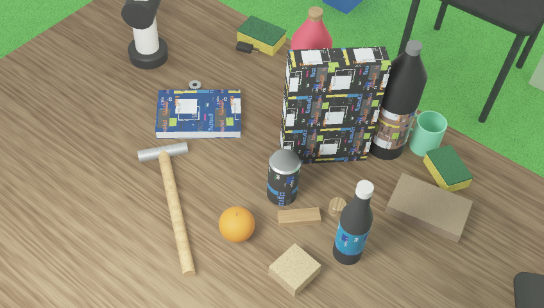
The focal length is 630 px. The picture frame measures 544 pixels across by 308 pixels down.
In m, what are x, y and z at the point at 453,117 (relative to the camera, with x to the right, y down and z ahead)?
(0.697, -0.142, 2.415)

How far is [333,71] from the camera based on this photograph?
120.3 centimetres

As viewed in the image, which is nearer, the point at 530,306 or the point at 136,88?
the point at 530,306

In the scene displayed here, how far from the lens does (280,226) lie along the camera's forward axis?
1314 mm

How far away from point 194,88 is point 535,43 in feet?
5.90

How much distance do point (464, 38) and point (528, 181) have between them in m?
1.42

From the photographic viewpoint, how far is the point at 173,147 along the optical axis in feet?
4.61

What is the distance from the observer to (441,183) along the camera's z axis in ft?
4.55

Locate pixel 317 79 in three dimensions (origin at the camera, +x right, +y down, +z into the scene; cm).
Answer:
(8.9, -14.4, 121.6)

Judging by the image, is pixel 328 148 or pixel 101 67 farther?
pixel 101 67

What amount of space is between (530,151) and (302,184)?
129.4 centimetres

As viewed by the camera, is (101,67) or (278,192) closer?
(278,192)

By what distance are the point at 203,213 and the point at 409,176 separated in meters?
0.46

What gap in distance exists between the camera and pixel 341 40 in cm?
265.9

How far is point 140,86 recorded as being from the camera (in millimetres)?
1553

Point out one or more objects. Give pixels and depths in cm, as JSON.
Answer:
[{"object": "hammer", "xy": [172, 199], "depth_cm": 131.9}, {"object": "bottle", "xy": [399, 102], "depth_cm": 129.5}, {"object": "can", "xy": [283, 177], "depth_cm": 126.6}]

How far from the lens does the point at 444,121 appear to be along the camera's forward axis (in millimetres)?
1417

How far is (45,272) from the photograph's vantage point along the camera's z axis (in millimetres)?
1229
